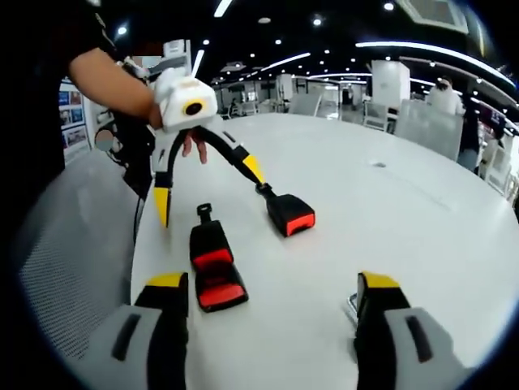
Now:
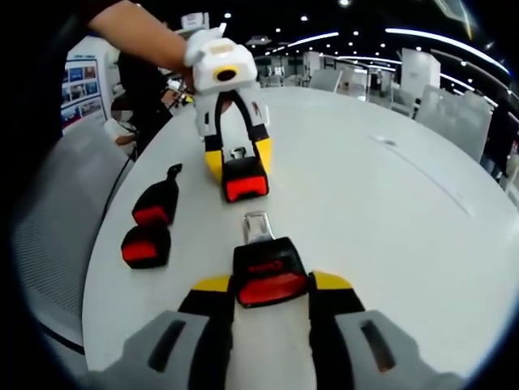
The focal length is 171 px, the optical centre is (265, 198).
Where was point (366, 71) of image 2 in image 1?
[337, 87]
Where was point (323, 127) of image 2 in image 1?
[320, 157]
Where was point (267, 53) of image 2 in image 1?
[241, 79]
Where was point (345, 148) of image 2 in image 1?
[346, 175]
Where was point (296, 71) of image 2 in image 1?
[269, 95]
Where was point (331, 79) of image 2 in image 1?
[310, 103]
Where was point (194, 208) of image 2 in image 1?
[242, 244]
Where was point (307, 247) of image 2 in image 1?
[348, 258]
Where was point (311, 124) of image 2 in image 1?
[309, 155]
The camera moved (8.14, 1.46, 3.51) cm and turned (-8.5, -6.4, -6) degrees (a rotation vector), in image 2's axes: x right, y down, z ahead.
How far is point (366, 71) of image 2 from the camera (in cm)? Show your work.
Same point in image 1: (337, 87)
Lens distortion: too large to triangulate
Estimated depth ≈ 391.9 cm
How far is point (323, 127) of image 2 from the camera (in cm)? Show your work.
Same point in image 1: (320, 157)
Lens distortion: too large to triangulate
Estimated depth ≈ 41.5 cm
